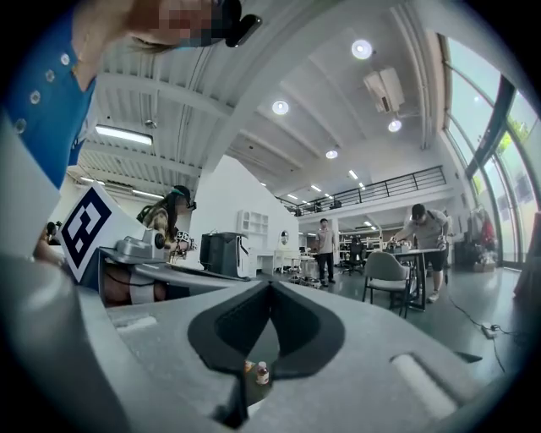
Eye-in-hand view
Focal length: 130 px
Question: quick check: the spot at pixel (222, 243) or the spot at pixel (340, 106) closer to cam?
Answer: The spot at pixel (222, 243)

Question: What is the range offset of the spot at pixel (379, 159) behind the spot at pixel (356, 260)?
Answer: 1.14 metres

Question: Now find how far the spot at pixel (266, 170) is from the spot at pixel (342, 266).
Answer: 7.00 metres

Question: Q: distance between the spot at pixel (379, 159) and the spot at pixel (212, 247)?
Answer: 7.27 metres

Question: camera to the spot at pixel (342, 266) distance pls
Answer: 5.00 metres

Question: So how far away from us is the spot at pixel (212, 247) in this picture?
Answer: 2.18 metres

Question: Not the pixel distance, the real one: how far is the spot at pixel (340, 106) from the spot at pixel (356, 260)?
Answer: 5.78 metres

